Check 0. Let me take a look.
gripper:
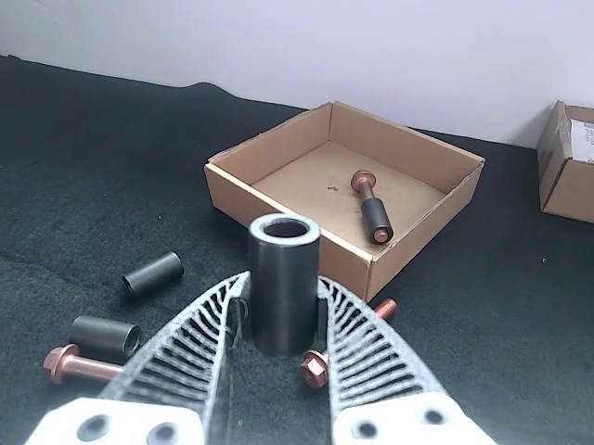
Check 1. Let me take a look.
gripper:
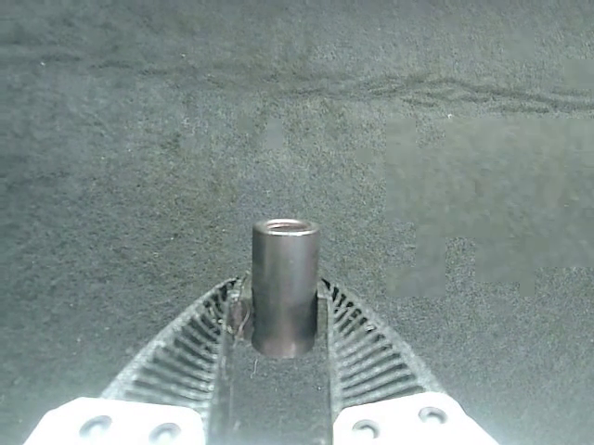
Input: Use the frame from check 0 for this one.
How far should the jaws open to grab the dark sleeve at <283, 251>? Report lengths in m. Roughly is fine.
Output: 0.02
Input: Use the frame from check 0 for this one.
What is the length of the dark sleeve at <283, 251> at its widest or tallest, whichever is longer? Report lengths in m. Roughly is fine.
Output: 0.04
